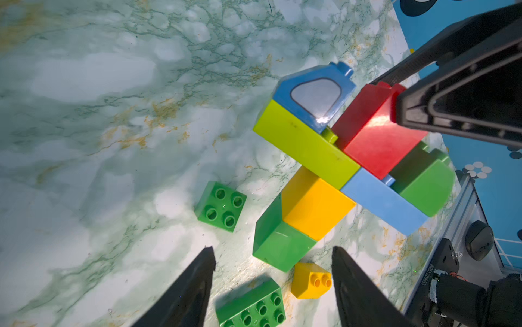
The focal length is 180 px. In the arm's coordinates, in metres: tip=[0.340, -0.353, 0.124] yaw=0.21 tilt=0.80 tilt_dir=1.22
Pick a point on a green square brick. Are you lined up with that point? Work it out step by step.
Green square brick: pixel (220, 206)
Spot straight below the gripper: (230, 231)
Offset right in the picture ≈ -0.009 m
Offset up in the picture ≈ 0.019 m
Picture right, in the arm's axes = (cos(yaw), sin(yaw)) = (cos(0.21), sin(0.21)) = (0.978, 0.208)
Picture up, in the arm's axes = (-sin(yaw), cos(yaw)) = (-0.208, 0.978)
Move = offset right × picture right + offset up × picture up = -0.009 × (0.978, 0.208) + 0.019 × (-0.208, 0.978) = (-0.013, 0.017) m
Target = tip + move = (0.340, -0.353) + (-0.013, 0.017) = (0.327, -0.336) m
Length of the move = √((-0.013)² + 0.017²) = 0.021 m
Lined up (within 0.02 m)? 0.021 ≥ 0.02, so no
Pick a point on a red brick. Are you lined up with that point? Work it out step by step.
Red brick: pixel (375, 136)
Spot straight below the gripper: (230, 231)
Offset right in the picture ≈ 0.053 m
Offset up in the picture ≈ 0.059 m
Picture right, in the arm's axes = (cos(yaw), sin(yaw)) = (cos(0.21), sin(0.21)) = (0.978, 0.208)
Picture up, in the arm's axes = (-sin(yaw), cos(yaw)) = (-0.208, 0.978)
Move = offset right × picture right + offset up × picture up = 0.053 × (0.978, 0.208) + 0.059 × (-0.208, 0.978) = (0.040, 0.069) m
Target = tip + move = (0.340, -0.353) + (0.040, 0.069) = (0.380, -0.284) m
Length of the move = √(0.040² + 0.069²) = 0.080 m
Lined up (within 0.02 m)? 0.080 ≥ 0.02, so no
